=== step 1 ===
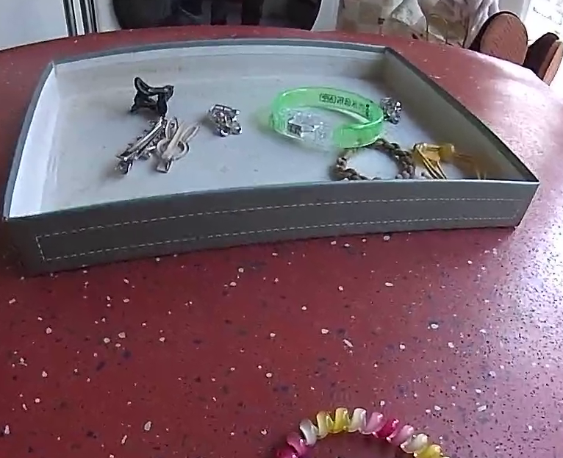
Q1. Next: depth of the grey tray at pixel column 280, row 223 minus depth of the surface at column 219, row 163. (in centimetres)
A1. -4.9 centimetres

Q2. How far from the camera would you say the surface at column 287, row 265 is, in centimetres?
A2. 21.5 centimetres

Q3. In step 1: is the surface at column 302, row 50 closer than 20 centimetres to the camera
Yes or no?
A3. no

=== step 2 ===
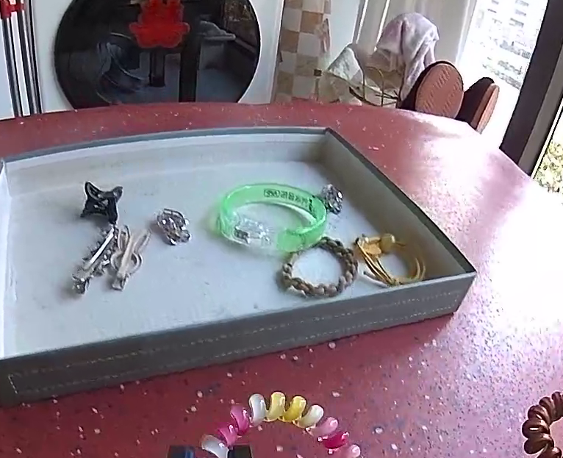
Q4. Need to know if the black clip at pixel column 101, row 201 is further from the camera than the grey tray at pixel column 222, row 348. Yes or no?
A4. yes

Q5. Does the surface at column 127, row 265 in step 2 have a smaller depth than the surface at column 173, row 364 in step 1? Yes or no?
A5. no

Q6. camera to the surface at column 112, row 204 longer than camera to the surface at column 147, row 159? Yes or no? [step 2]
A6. no

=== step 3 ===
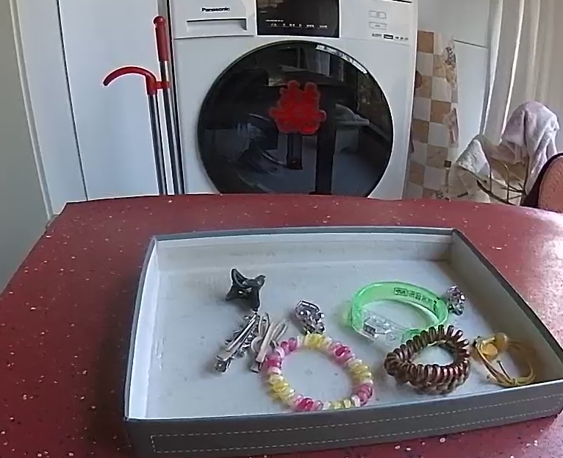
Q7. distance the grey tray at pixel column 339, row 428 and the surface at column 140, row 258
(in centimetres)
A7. 27.7 centimetres

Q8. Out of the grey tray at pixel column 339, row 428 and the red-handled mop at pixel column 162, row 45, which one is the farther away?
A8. the red-handled mop

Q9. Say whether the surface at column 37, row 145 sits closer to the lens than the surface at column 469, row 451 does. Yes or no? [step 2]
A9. no

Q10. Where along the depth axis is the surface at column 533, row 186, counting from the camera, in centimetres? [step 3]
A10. 84.4 centimetres

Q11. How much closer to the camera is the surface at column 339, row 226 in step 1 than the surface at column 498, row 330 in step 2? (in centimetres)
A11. 6.5 centimetres

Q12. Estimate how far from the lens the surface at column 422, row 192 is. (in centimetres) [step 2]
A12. 43.8 centimetres

